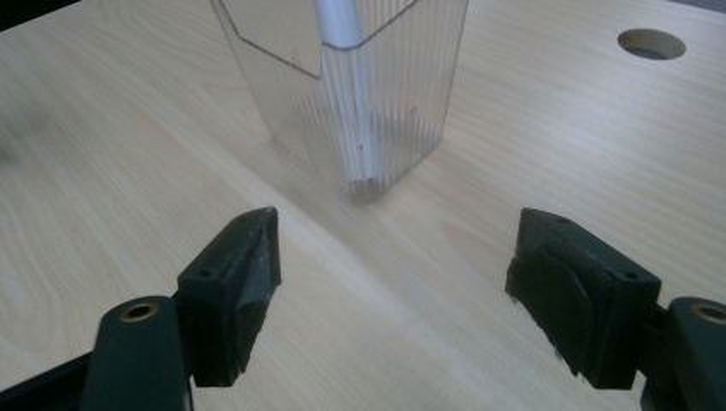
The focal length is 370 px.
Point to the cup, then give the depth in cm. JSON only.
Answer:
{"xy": [360, 110], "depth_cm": 16.7}

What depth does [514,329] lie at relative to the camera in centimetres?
18.0

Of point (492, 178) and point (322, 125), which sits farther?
point (492, 178)

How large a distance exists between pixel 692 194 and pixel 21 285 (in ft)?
1.30

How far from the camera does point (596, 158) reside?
0.24 metres

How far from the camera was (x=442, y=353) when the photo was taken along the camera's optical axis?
0.577 ft

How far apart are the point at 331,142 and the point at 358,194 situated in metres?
0.04

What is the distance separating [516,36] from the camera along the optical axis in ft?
1.09

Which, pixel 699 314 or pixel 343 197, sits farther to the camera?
pixel 343 197

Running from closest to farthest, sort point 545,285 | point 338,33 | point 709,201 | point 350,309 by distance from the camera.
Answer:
point 545,285 < point 338,33 < point 350,309 < point 709,201

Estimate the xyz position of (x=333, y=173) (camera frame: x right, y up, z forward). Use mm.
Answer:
(-17, 20, 227)

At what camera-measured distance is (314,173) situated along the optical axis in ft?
0.81

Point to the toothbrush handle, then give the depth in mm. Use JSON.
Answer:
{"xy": [343, 52], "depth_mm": 141}

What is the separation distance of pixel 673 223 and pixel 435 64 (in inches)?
6.37

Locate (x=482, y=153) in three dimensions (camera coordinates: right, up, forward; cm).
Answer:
(8.1, 3.6, 24.8)

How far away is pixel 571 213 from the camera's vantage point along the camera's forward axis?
0.22 metres

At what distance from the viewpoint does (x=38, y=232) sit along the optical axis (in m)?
0.23

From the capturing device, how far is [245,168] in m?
0.26

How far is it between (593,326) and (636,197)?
0.19 m
